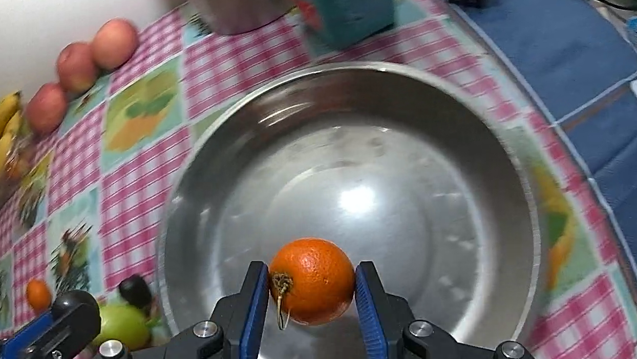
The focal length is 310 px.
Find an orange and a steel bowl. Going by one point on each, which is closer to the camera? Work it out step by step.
Orange: pixel (311, 273), depth ≈ 11.1 cm
Steel bowl: pixel (374, 160), depth ≈ 20.5 cm
Depths: 11.1 < 20.5
Closer: orange
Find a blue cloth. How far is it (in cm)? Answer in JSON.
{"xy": [541, 21], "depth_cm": 20.7}
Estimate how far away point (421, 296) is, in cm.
16.6
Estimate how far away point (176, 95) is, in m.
0.287
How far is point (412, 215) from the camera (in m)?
0.185
